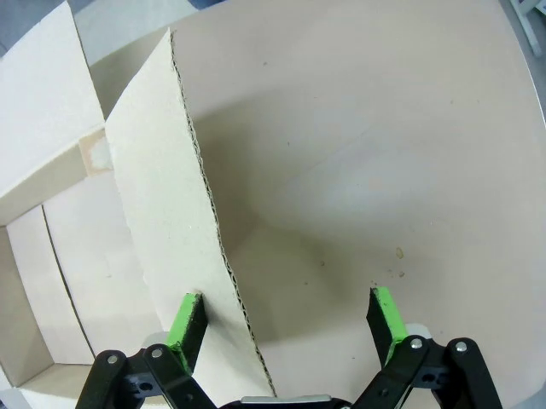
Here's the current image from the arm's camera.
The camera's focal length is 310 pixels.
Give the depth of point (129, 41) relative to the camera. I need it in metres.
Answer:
Depth: 0.31 m.
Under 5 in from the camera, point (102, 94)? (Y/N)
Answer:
N
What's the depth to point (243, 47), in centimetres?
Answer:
Maybe 29 cm.
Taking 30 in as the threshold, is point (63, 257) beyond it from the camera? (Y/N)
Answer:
N
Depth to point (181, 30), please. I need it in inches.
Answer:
About 12 in from the camera.
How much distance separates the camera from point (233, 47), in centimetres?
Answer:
Depth: 29 cm.
